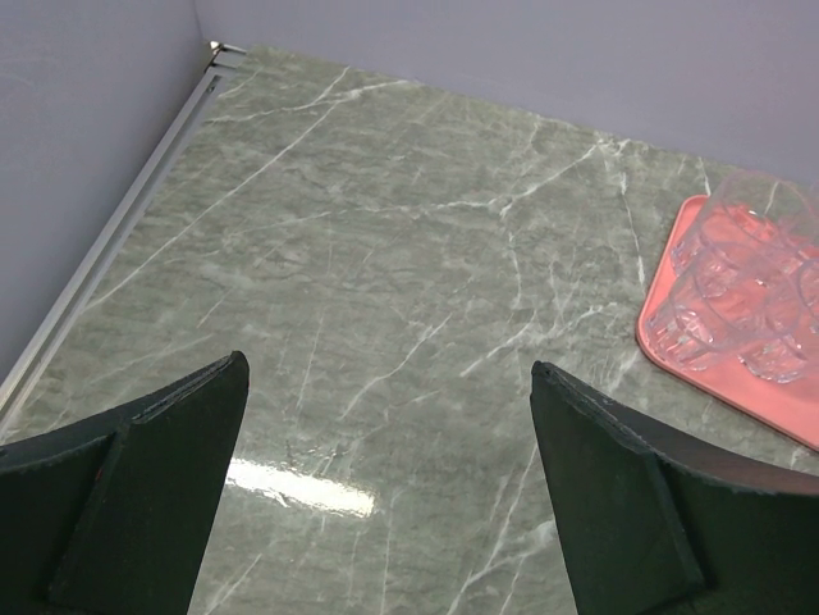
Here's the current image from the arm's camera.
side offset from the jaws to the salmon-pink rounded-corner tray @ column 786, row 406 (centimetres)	right: 33.1
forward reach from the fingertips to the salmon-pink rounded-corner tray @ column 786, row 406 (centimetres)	13.2
